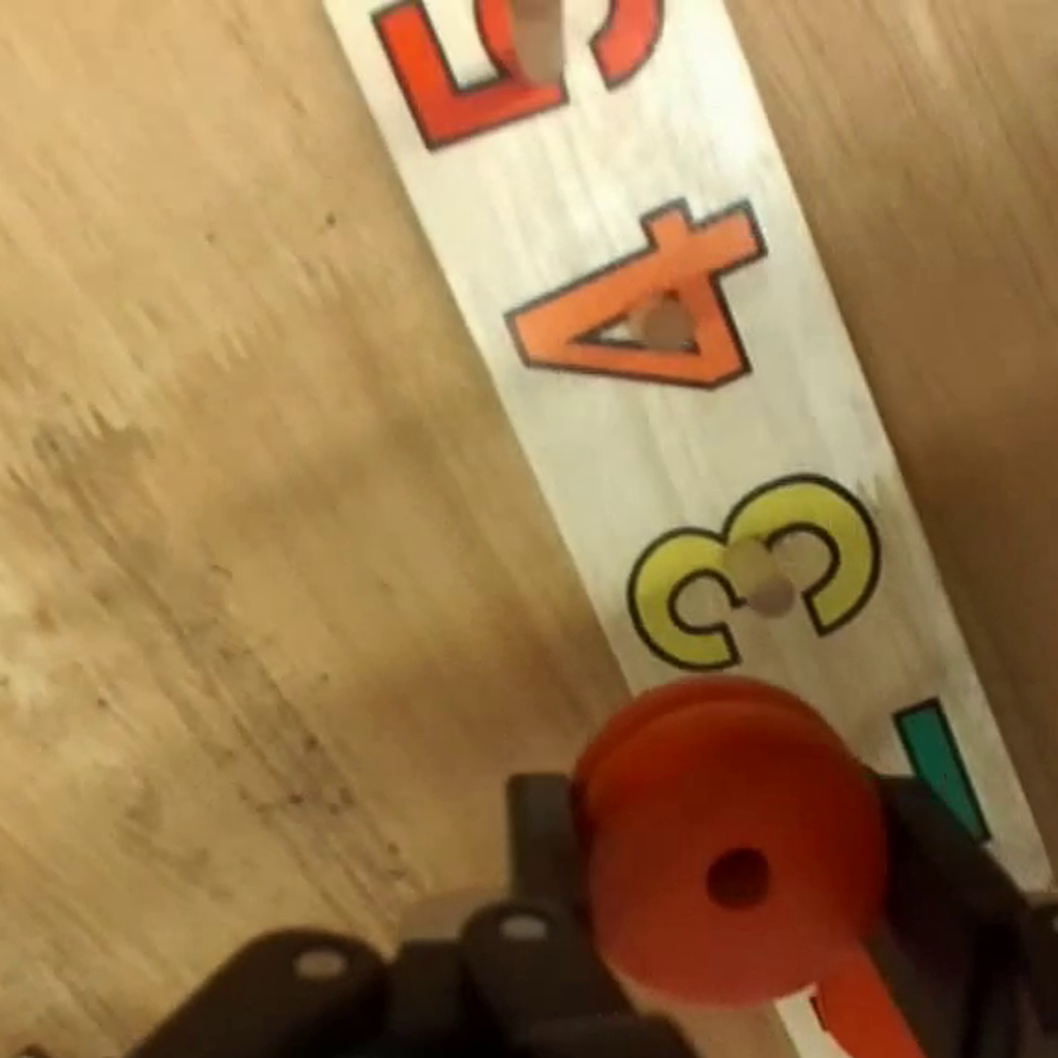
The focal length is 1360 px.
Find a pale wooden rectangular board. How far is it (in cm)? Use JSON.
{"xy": [722, 424], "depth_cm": 22.6}
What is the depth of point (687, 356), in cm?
22.3
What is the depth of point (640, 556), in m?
0.234
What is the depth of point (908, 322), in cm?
22.0
